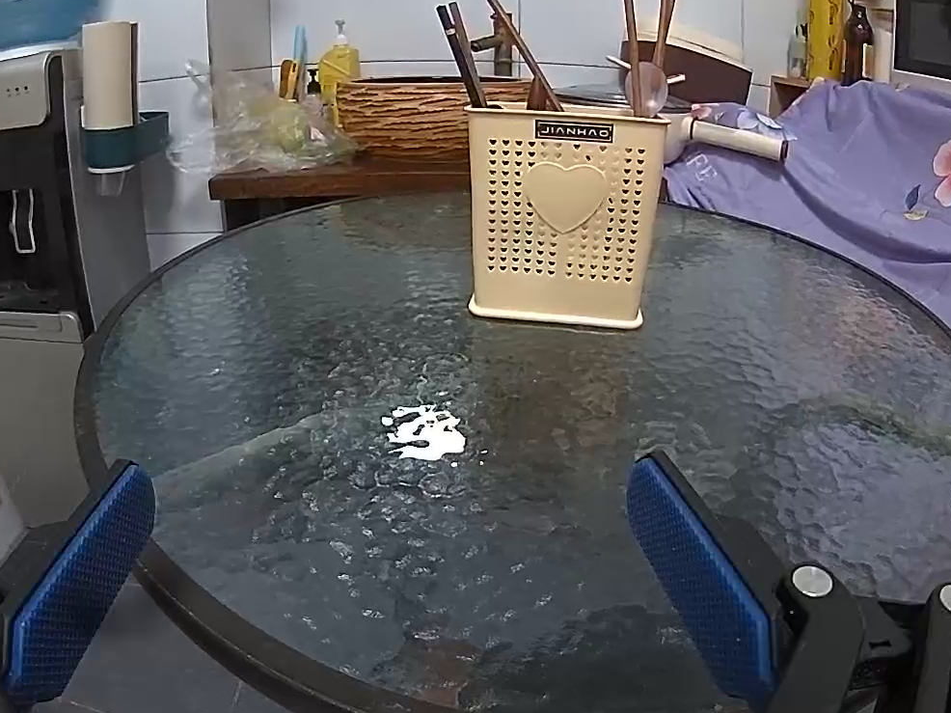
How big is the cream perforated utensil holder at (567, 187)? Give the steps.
True size ≈ 13.0 cm
Opposite edges: (471, 207), (653, 222)
Apparent size = √((653 − 471)² + (222 − 207)²) = 183 px
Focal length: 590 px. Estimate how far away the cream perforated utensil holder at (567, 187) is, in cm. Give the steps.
Distance from the camera = focal length × true size / apparent size = 590 × 13.0 / 183 = 41.9 cm
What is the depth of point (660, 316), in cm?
43.8
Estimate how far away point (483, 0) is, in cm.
125.6
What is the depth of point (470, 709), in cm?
16.1
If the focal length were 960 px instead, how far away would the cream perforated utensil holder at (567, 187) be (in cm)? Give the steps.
Distance from the camera = focal length × true size / apparent size = 960 × 13.0 / 183 = 68.2 cm
